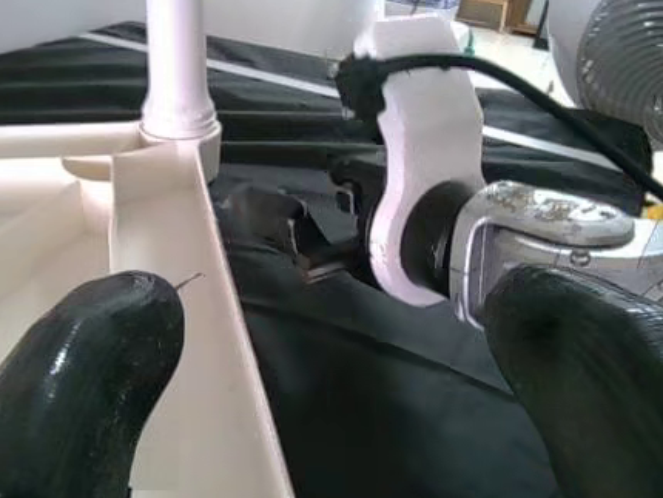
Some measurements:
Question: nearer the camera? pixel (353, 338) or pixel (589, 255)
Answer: pixel (589, 255)

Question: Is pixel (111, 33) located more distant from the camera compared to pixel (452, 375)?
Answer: Yes

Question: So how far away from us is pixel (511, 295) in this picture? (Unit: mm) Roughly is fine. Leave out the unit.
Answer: 94

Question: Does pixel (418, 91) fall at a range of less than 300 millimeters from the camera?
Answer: Yes

